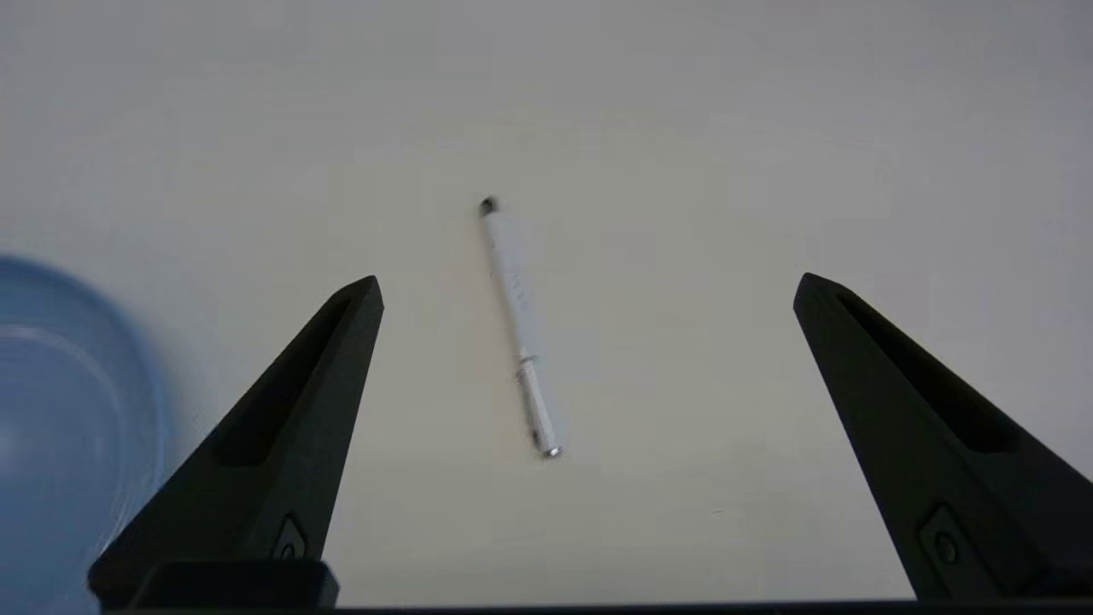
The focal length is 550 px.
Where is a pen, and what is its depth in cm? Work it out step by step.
Location: (502, 250)
Endpoints: (491, 198), (549, 457)
Apparent size = √((549 - 491)² + (457 - 198)²) = 265 px
Real size ≈ 14.4 cm
Depth = focal length · real size / apparent size = 550 · 14.4 / 265 = 29.9 cm
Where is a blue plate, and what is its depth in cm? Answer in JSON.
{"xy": [81, 391], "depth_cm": 24.8}
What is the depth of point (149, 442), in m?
0.240
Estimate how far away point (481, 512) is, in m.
0.256
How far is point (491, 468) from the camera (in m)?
0.263
